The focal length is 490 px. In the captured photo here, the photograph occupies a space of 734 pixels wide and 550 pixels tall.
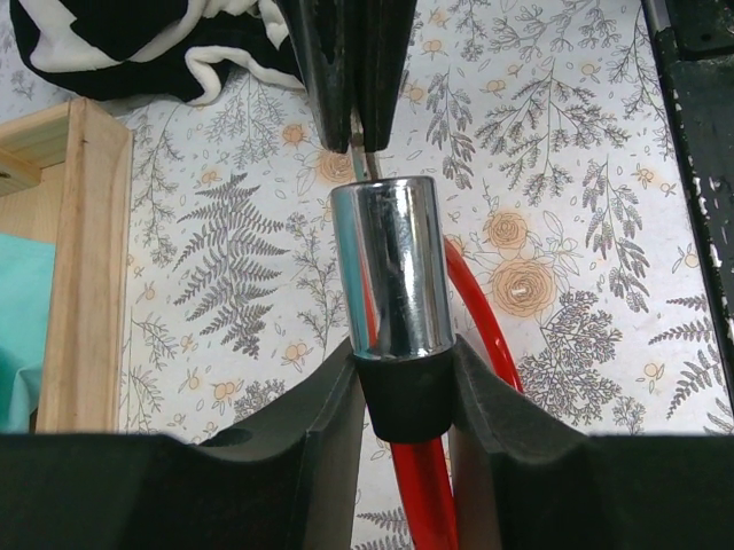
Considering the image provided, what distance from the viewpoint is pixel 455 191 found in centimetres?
35.1

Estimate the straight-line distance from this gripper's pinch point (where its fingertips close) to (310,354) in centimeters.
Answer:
20.9

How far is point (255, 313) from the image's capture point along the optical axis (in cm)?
37.3

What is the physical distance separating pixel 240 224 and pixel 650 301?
30.3 centimetres

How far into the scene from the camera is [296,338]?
355 mm

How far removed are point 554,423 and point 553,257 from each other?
252mm

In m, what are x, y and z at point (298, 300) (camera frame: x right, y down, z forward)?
(-0.048, 0.019, 0.365)

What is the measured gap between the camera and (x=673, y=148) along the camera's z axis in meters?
0.308

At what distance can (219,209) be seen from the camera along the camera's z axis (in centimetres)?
41.6

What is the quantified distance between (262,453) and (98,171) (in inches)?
16.88

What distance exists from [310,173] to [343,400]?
32.2 cm

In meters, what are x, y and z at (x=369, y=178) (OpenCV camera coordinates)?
(0.001, -0.020, 0.102)

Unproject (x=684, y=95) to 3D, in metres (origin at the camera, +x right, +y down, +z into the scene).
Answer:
(0.215, -0.122, 0.314)

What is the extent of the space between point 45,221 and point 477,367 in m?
0.480

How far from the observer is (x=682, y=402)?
0.261 metres

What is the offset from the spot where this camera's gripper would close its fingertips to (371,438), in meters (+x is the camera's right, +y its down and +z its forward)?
(-0.009, 0.085, 0.168)

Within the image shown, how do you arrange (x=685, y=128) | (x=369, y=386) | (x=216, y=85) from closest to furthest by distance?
1. (x=369, y=386)
2. (x=685, y=128)
3. (x=216, y=85)

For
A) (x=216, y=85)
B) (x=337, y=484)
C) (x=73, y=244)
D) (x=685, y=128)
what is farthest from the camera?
(x=216, y=85)

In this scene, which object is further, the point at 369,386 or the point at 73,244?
the point at 73,244

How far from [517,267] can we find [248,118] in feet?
0.880

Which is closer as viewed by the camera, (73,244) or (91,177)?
(73,244)

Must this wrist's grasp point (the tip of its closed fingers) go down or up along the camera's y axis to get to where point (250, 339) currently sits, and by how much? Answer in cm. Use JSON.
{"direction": "down", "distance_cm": 2.7}

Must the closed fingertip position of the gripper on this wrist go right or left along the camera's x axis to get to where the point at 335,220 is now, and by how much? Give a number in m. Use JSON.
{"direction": "left", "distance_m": 0.019}

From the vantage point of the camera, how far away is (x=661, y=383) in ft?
0.879

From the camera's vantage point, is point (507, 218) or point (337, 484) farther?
point (507, 218)

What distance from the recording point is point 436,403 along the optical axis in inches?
4.38

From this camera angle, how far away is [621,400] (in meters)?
0.272
